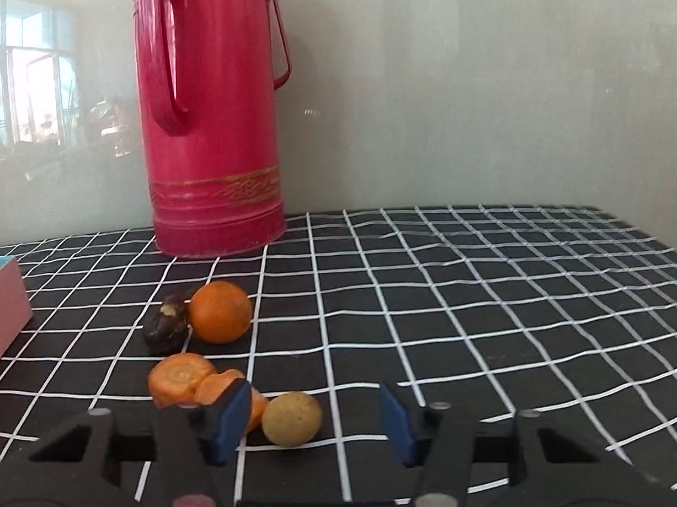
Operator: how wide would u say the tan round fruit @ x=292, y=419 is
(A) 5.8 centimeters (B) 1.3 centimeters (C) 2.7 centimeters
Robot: C
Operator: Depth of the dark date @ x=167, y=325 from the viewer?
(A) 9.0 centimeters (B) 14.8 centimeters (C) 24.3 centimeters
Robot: C
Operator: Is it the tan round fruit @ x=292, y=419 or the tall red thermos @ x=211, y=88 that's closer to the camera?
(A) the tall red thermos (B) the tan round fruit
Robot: B
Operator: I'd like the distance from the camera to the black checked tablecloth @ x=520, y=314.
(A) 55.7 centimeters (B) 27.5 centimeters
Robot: B
